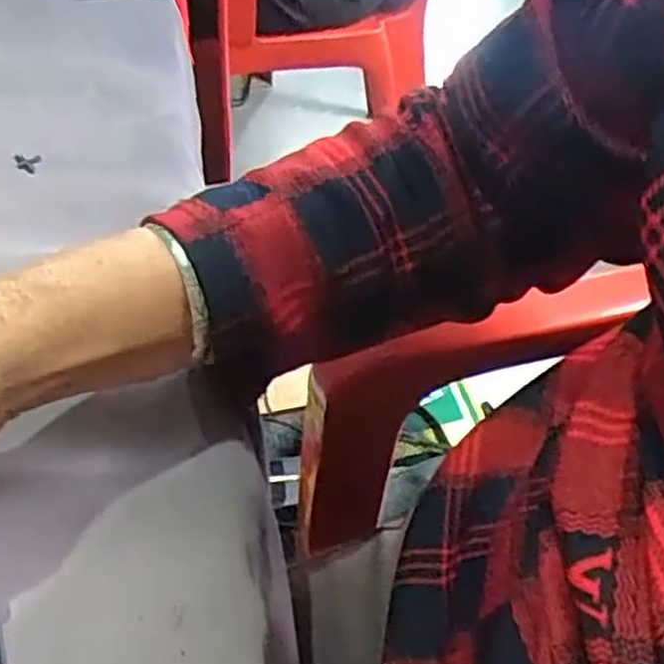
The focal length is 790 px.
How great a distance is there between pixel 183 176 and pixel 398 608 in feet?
0.828

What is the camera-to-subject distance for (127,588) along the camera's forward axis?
0.261 meters

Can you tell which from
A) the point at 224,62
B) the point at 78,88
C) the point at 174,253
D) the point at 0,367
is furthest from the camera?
the point at 224,62

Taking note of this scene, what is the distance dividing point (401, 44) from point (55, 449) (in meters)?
0.950

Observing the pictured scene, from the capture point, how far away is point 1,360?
22.5 centimetres

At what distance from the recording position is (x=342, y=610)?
377 millimetres

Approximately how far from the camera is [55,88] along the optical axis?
47.8cm

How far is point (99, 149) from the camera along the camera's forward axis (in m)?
0.451

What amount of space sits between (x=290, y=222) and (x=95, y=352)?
0.082 m

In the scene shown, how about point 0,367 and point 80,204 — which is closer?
point 0,367

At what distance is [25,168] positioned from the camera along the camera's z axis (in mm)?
433

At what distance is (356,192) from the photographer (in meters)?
0.291

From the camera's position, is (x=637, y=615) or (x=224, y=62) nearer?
(x=637, y=615)

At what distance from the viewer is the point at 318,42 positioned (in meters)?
1.011

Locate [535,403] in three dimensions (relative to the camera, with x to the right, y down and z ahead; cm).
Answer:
(9.6, 3.4, 37.7)

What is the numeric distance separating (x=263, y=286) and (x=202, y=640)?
0.386ft

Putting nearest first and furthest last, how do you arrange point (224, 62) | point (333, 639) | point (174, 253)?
point (174, 253), point (333, 639), point (224, 62)

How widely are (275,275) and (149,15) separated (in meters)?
0.356

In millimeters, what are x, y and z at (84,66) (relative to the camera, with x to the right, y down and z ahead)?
(-158, -169, 493)

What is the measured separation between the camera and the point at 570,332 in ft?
1.294

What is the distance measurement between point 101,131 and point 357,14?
2.168ft

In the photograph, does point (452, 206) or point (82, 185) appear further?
point (82, 185)

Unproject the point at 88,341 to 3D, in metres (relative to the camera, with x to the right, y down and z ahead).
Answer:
(-0.077, 0.003, 0.244)
